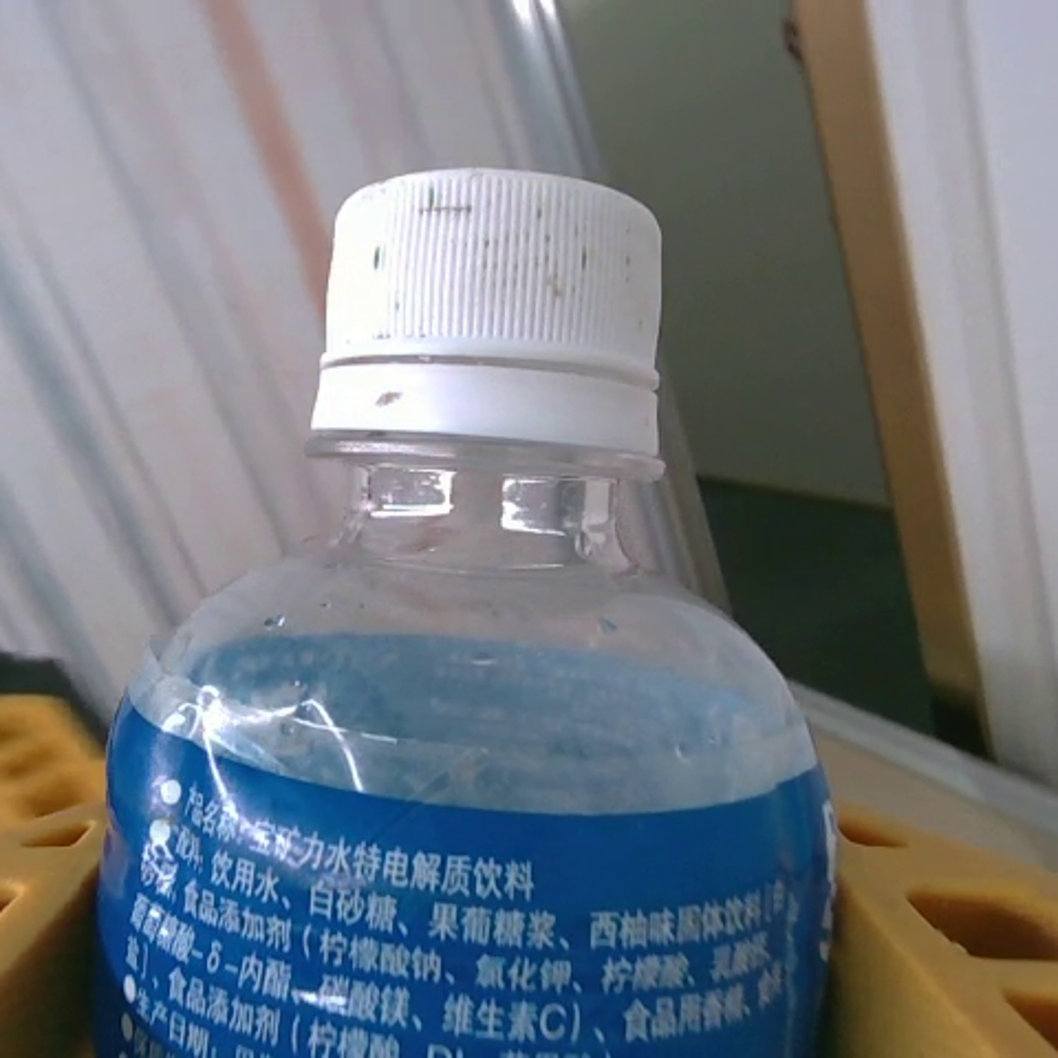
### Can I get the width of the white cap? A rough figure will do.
about 3cm

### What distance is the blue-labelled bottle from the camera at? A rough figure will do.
about 5cm

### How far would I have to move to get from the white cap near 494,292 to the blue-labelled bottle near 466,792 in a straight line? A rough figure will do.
about 4cm

